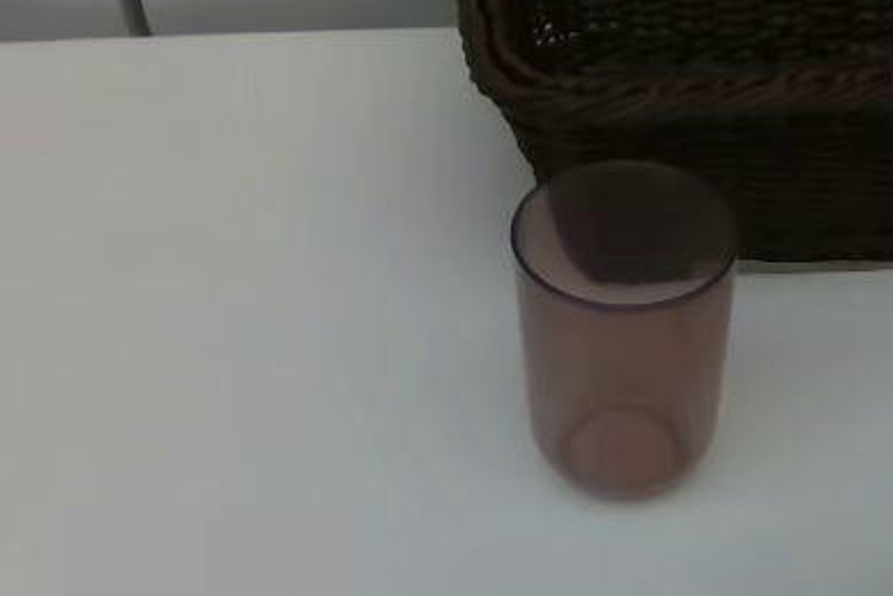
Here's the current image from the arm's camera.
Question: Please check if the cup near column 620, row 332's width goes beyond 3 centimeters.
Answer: Yes

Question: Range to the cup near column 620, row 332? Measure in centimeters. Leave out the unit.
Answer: 40.4

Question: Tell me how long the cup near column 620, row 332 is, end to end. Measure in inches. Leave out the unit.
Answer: 4.3

